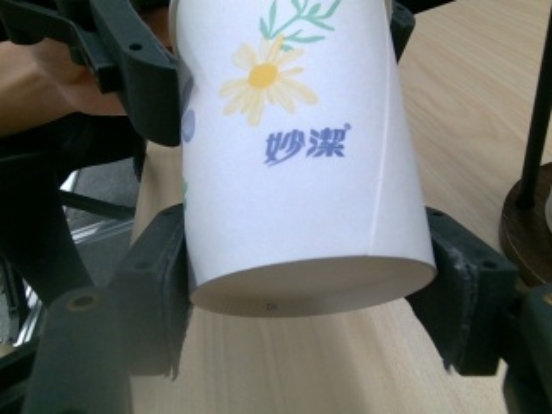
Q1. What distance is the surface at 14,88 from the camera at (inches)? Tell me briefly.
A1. The distance from the camera to the surface at 14,88 is 10.2 inches.

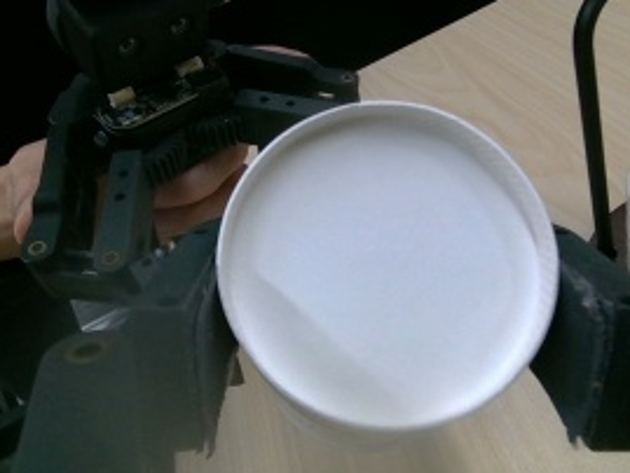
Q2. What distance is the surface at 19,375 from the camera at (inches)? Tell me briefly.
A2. The distance from the camera to the surface at 19,375 is 16.8 inches.

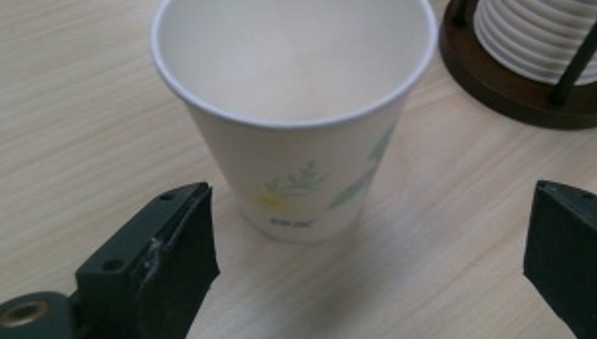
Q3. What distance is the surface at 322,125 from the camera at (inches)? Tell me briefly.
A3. The distance from the camera to the surface at 322,125 is 3.7 inches.

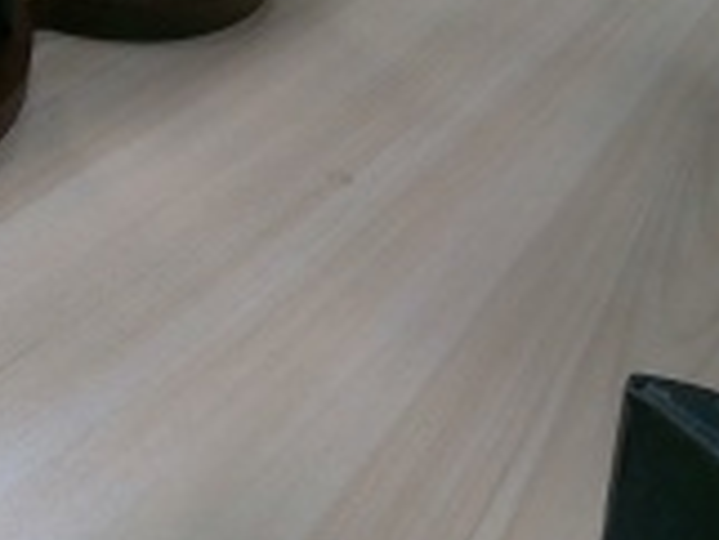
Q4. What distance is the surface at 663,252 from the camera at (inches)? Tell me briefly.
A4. The distance from the camera to the surface at 663,252 is 10.2 inches.

